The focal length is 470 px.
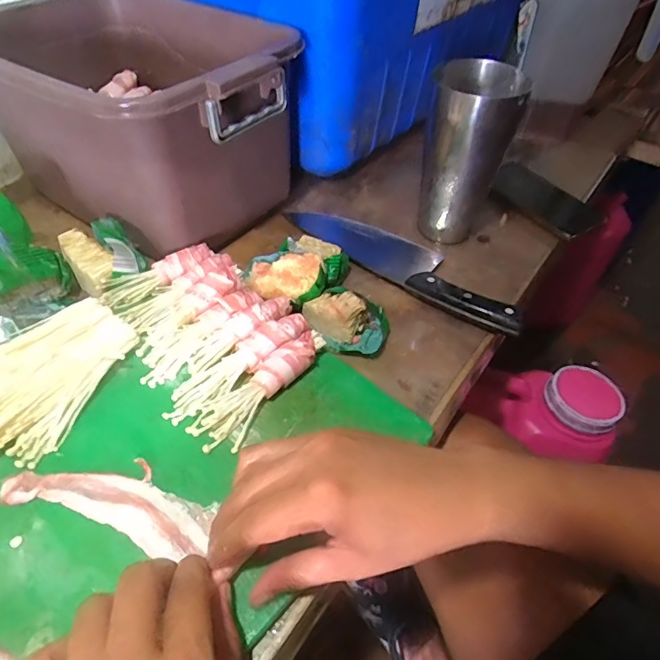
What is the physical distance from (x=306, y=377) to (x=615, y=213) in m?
1.252

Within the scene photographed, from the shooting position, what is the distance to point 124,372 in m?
0.394

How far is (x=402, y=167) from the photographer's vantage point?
0.672 m

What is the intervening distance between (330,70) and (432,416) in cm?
38.9

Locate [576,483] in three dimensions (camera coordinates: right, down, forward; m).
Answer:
(0.148, 0.092, 0.281)

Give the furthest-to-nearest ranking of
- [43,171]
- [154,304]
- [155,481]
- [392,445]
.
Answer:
[43,171] > [154,304] > [155,481] > [392,445]

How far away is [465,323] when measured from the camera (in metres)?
0.458

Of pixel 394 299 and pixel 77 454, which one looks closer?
pixel 77 454

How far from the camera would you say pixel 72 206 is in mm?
537

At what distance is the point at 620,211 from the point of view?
1.274 metres

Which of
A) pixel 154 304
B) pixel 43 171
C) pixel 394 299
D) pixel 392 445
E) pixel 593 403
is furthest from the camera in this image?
pixel 593 403

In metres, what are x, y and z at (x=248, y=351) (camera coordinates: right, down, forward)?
(-0.066, 0.017, 0.381)

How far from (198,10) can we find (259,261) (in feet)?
1.089

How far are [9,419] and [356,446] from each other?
257mm

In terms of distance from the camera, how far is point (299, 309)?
1.435 feet

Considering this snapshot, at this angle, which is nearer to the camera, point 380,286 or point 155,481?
point 155,481

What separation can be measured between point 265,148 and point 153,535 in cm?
38.2

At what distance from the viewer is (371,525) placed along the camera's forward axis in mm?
241

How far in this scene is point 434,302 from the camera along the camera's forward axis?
468mm

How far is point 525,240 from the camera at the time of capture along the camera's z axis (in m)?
0.569

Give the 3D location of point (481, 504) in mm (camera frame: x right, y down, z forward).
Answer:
(84, 97, 261)

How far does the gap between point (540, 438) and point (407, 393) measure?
0.476 m
